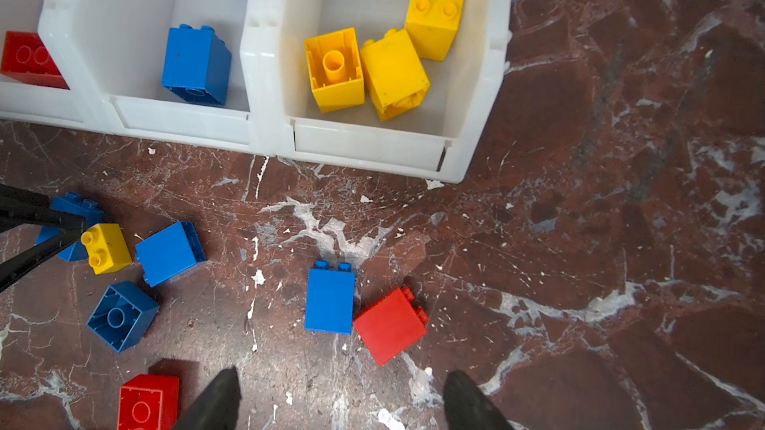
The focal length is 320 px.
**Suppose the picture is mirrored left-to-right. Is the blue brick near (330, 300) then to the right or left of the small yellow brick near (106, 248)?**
left

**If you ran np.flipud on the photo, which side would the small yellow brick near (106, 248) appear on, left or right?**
left

